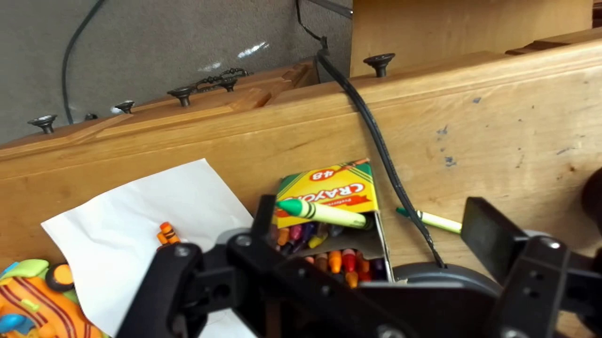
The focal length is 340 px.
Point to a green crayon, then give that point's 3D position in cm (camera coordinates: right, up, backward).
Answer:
(329, 215), at (1.5, -2.6, -20.1)

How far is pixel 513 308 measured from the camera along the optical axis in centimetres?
7.6

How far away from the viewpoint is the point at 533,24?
0.539 meters

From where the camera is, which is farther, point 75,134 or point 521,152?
point 75,134

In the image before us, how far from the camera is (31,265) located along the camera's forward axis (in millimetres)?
337

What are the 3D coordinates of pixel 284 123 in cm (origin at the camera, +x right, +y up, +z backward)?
(-1.6, 3.8, -27.8)

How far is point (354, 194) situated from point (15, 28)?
1.277m

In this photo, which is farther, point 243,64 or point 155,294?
point 243,64

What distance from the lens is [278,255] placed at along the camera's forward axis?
104 millimetres

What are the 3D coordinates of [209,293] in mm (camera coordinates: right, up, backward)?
(-30, -40, -112)

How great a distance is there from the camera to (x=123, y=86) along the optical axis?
1.058 metres

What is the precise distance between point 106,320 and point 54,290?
2.22 inches

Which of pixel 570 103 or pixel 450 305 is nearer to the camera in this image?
pixel 450 305

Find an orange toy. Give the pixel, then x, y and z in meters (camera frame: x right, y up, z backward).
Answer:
(43, 300), at (-0.245, -0.123, -0.325)

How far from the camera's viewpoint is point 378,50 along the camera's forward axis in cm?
58.7

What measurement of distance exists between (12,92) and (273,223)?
136.2cm

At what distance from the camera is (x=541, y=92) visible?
0.811 feet

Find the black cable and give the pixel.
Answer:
[376, 136]

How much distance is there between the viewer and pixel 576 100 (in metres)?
0.247

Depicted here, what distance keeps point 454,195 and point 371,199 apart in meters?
0.108
